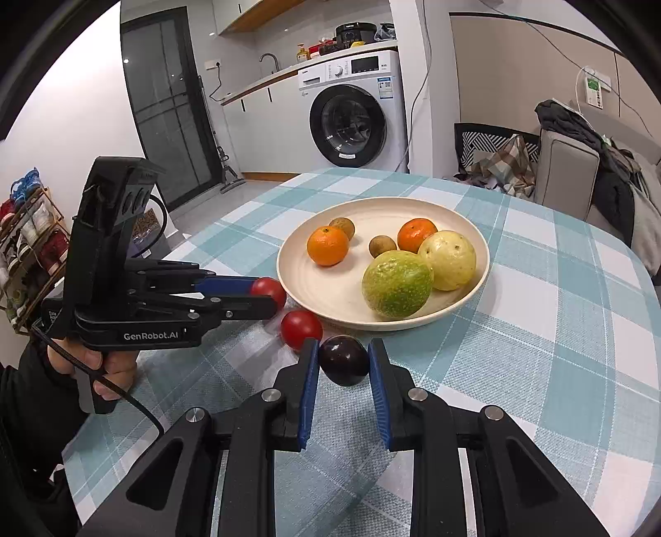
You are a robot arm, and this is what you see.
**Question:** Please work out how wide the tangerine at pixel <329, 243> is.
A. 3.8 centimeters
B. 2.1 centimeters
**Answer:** A. 3.8 centimeters

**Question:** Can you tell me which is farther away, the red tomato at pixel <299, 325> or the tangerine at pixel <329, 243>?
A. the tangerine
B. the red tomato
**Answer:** A. the tangerine

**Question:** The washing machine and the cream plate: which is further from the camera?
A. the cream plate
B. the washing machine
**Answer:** B. the washing machine

